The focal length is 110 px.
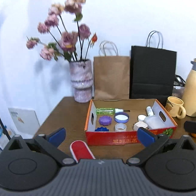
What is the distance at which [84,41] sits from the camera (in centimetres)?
61.3

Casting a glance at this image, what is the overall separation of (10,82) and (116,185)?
1.15 meters

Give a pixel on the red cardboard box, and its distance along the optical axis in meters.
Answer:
(129,139), 0.344 meters

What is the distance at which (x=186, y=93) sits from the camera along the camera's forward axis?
0.46m

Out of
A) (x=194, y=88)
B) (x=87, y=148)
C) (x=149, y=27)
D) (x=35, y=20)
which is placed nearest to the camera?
(x=87, y=148)

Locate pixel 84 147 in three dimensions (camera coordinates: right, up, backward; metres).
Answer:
(-0.044, -0.154, -0.327)

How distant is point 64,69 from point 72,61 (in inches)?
6.40

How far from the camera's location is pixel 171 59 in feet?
1.58

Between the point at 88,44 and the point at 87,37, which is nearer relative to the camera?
the point at 87,37

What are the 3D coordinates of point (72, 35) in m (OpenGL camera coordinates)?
(-0.109, 0.266, -0.422)

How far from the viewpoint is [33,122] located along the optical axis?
955 mm

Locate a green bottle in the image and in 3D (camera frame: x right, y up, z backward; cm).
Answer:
(105,111), at (3.5, -6.5, -52.6)

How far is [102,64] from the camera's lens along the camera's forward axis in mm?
618

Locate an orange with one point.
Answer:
(195, 135)

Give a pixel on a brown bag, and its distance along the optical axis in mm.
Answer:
(111, 78), 623 mm

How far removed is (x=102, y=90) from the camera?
663 millimetres

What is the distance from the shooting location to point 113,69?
1.985 ft

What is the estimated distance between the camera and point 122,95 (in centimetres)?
63.4

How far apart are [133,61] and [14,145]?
576mm

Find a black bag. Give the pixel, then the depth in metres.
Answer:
(152,75), 0.542 metres

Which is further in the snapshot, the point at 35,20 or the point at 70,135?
the point at 35,20

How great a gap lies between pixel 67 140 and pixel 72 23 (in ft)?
2.10

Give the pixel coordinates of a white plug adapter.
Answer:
(140, 125)
